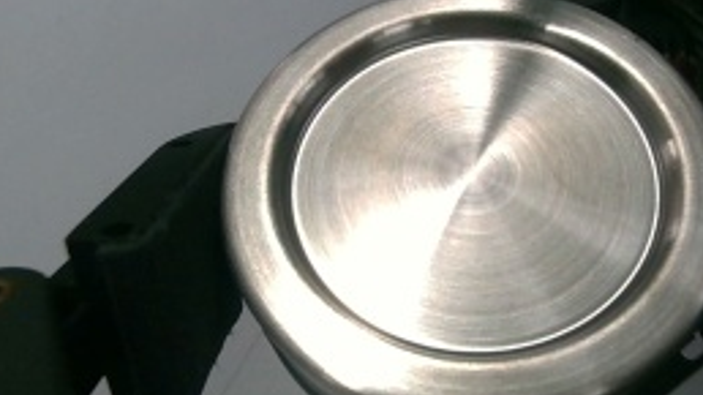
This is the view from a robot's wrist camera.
Any idea how wide the lid near column 475, row 181 is?
A) 4.9 inches
B) 1.6 inches
C) 2.8 inches
=> C
How far away from the viewer does the lid near column 475, row 181 sit?
A) 2.3 inches
B) 3.5 inches
=> B
